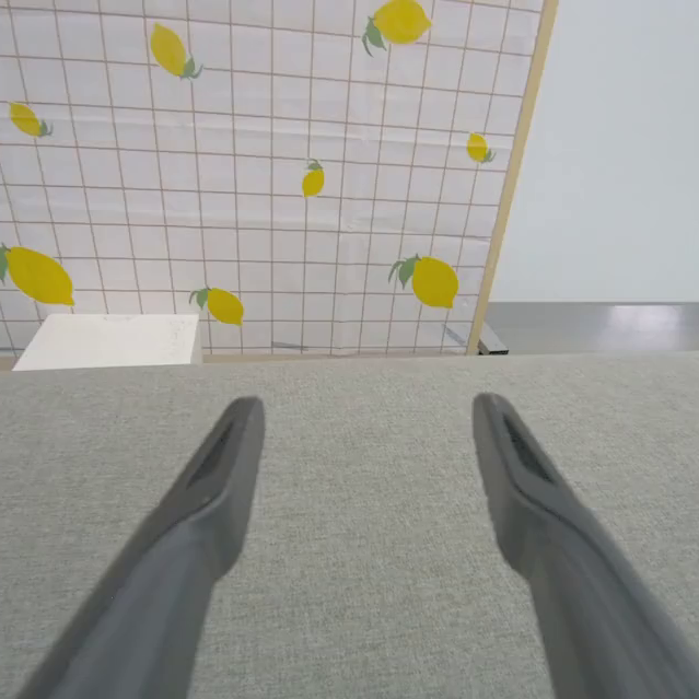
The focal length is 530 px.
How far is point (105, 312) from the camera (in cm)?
79.7
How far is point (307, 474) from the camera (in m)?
0.252
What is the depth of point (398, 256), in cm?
82.0
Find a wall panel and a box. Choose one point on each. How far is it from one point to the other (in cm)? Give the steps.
Wall panel: at (90, 163), depth ≈ 68.0 cm
Box: at (113, 342), depth ≈ 73.9 cm
Offset across the image ≈ 22.8 cm
Depth offset = 73.9 − 68.0 = 5.9 cm
Straight-line distance = √(offset across the image² + depth offset²) = √(22.8² + 5.9²) = 23.6 cm
